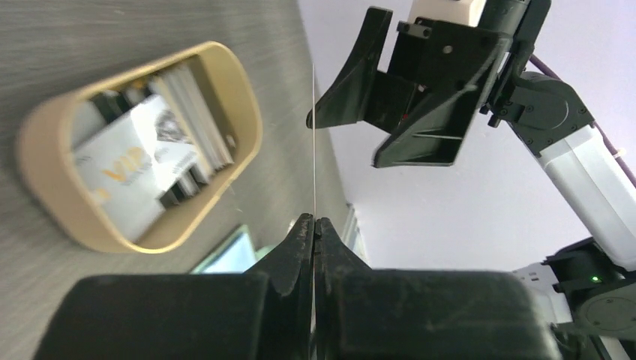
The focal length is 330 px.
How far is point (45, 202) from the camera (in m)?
0.166
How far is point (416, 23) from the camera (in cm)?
27.1
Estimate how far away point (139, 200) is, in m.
0.213
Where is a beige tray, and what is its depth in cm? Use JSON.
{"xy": [45, 159], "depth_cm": 15.1}
